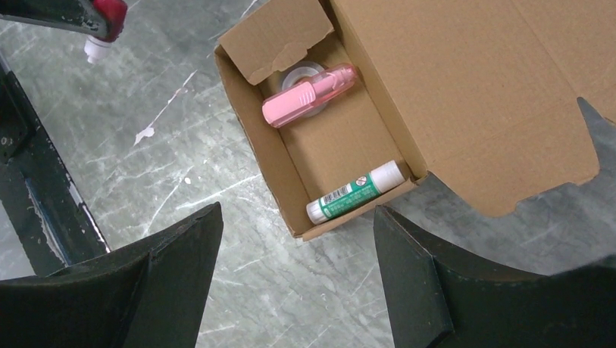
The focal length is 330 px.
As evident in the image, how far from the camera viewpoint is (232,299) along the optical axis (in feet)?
1.039

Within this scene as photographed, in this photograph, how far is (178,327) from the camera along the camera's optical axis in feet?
0.330

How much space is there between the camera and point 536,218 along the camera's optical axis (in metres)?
0.232

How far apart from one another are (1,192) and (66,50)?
8.61 inches

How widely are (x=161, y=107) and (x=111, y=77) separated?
93mm

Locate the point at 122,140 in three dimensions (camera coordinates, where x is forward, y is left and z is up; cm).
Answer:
(38.4, 21.7, 3.9)

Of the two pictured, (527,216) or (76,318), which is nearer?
(76,318)

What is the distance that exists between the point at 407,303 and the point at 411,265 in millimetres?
14

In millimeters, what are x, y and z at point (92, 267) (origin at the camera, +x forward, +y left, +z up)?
(79, 52, -23)

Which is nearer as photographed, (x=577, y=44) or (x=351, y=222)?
(x=577, y=44)

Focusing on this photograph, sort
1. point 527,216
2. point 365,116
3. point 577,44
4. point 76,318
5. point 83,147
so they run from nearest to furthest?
1. point 76,318
2. point 577,44
3. point 527,216
4. point 365,116
5. point 83,147

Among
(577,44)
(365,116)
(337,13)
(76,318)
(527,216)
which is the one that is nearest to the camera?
(76,318)

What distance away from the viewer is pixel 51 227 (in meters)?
0.415

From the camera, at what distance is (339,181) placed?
284 millimetres

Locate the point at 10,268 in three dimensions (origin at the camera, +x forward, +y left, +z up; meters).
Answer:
(0.439, 0.398, -0.127)

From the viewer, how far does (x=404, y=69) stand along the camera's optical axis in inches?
8.67

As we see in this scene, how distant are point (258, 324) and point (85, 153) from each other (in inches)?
11.80

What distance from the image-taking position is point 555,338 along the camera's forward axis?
0.145 ft

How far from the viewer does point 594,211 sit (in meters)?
0.220

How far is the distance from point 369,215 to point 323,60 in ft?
0.476

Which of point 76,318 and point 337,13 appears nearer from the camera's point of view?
point 76,318

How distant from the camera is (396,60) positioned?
0.730 ft

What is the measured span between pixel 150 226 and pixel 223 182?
105 mm
